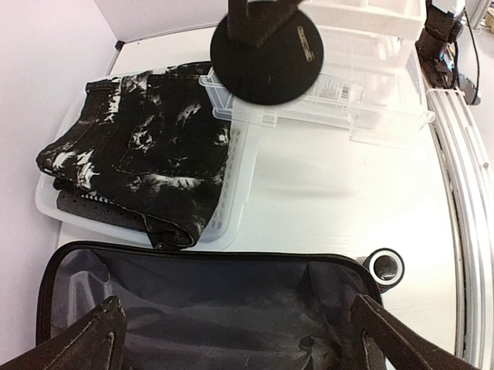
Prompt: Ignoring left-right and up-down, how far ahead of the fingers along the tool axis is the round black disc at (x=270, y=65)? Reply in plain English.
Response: 65 millimetres more.

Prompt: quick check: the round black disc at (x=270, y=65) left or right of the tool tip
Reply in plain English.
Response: Easy: right.

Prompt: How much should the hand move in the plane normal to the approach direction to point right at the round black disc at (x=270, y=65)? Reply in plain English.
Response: Go 15 millimetres right and 87 millimetres up.

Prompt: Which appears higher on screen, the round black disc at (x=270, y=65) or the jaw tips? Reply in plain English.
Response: The round black disc at (x=270, y=65) is higher in the image.

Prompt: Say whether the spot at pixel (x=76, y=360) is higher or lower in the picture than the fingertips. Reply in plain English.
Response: In the picture, the spot at pixel (x=76, y=360) appears lower than the fingertips.

